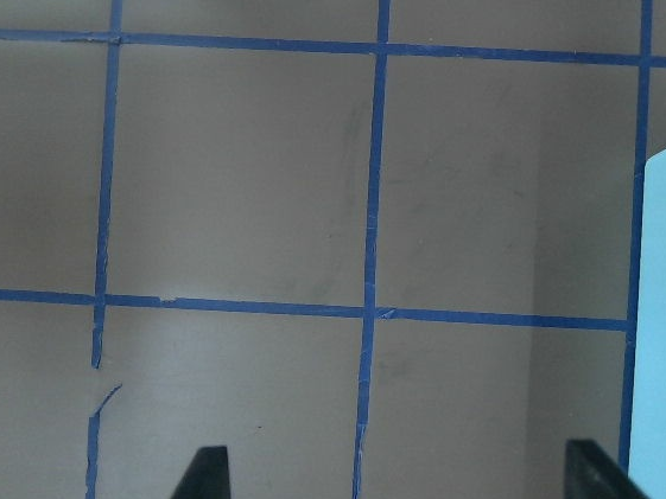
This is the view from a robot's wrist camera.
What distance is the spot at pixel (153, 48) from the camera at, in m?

0.508 m

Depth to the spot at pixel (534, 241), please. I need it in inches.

19.3 in

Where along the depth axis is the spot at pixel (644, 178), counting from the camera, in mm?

486 mm

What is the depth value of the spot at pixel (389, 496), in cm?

49.6 cm

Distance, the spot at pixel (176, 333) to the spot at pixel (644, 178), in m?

0.444 m

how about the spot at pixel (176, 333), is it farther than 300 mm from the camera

yes

